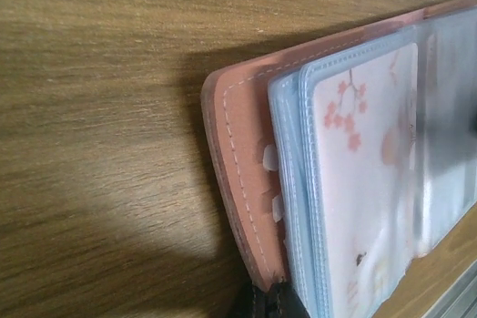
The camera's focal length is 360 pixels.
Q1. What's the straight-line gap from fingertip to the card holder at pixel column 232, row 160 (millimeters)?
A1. 43mm

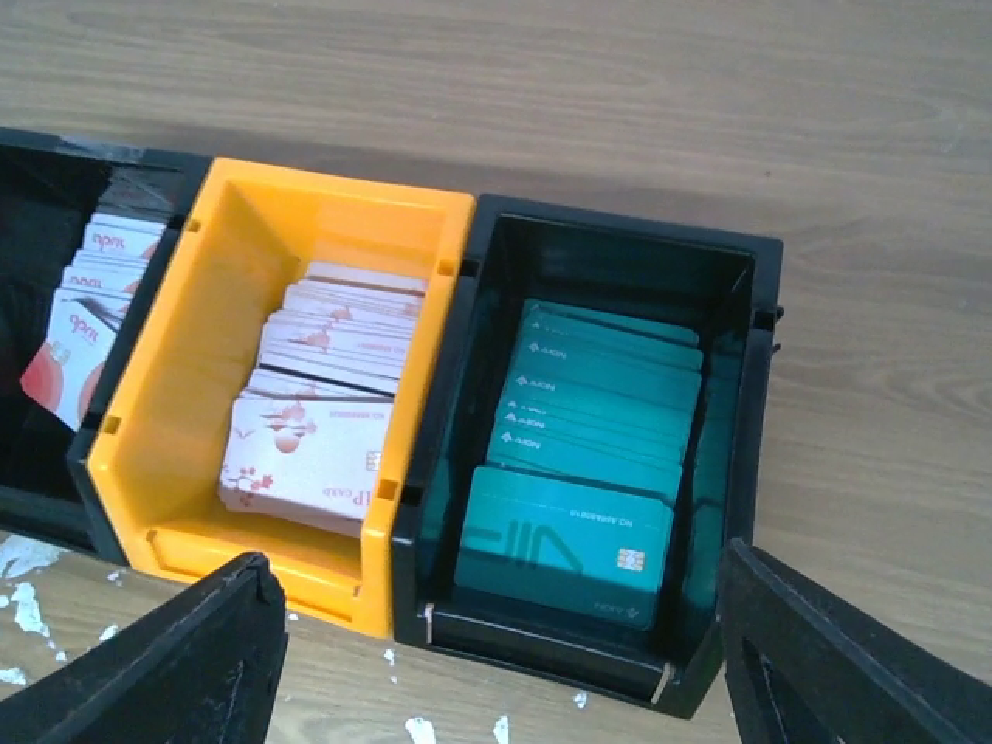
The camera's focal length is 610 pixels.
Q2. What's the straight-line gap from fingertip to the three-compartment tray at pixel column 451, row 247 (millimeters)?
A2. 168mm

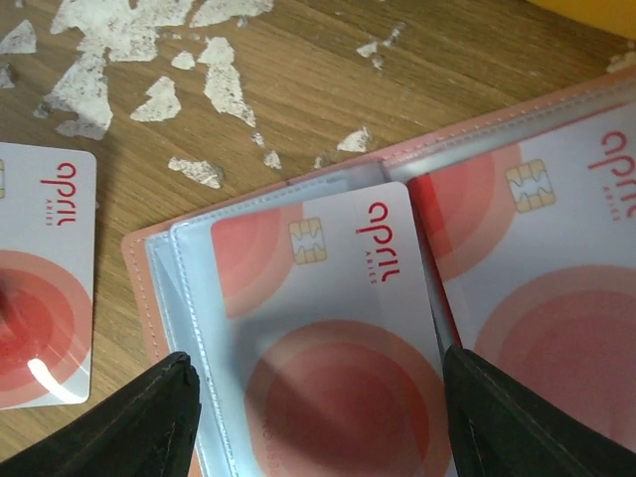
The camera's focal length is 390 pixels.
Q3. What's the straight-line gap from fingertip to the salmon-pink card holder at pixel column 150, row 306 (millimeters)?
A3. 65mm

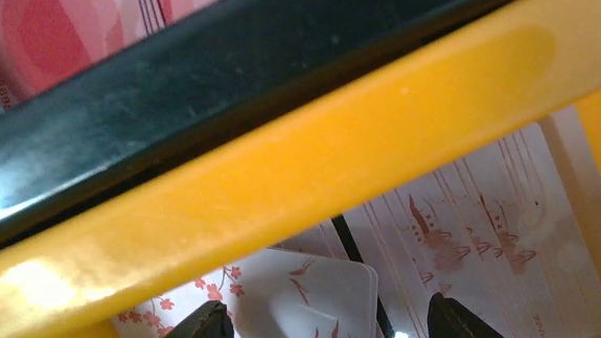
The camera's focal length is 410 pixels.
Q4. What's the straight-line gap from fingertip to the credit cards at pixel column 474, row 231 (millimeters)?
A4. 41mm

